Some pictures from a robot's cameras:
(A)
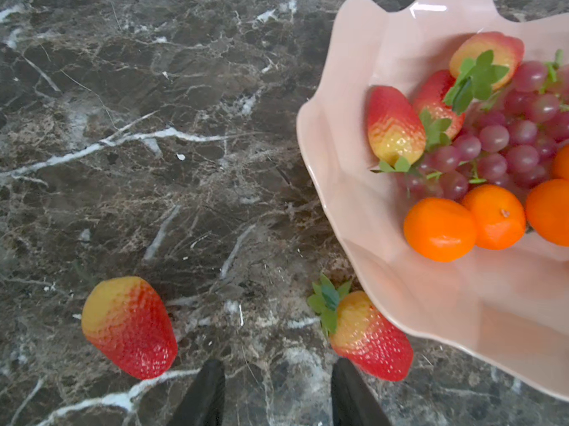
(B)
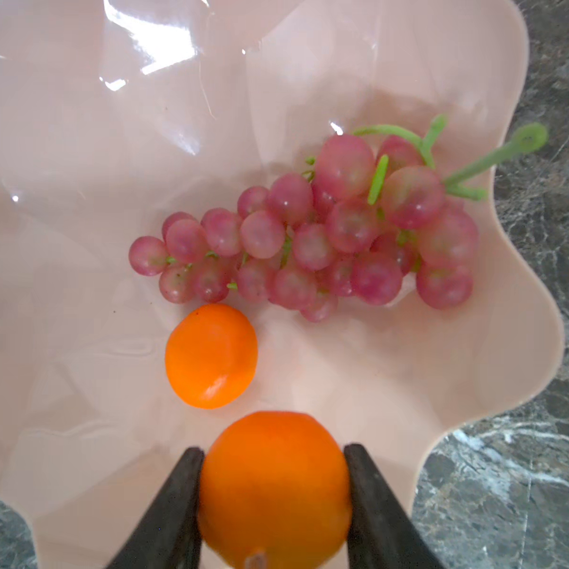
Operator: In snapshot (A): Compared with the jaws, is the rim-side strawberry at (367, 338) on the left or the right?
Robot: Right.
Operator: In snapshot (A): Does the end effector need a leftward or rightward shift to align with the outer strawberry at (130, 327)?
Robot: Left.
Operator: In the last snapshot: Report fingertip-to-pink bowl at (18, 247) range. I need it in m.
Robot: About 0.144 meters.
